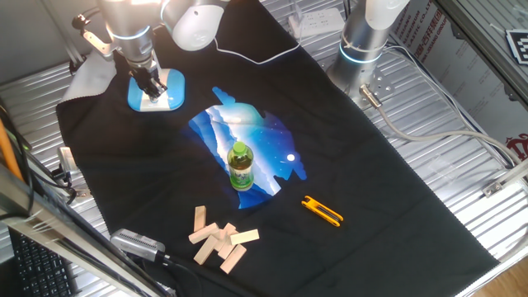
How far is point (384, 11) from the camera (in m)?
0.914
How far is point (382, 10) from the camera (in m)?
0.910
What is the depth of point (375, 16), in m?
0.928
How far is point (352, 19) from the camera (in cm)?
99.9
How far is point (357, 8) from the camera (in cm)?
96.6
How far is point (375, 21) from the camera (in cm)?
94.5
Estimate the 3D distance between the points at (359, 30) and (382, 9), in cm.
9.8
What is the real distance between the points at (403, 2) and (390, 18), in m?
0.049
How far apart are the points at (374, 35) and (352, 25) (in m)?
0.064
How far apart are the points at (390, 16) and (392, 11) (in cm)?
1.7
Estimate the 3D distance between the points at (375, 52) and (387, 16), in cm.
13.2
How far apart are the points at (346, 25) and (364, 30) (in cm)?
6.7
